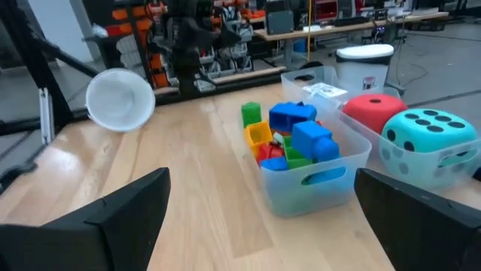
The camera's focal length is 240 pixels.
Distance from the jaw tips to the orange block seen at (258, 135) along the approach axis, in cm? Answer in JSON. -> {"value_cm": 28}
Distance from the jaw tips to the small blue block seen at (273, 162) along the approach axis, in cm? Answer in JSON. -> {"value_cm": 19}
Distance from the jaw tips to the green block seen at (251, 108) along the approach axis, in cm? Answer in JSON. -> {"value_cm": 29}
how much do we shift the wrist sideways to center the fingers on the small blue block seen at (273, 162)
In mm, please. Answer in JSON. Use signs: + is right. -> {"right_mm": 29}
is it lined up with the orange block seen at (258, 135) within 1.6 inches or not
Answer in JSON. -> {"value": false}
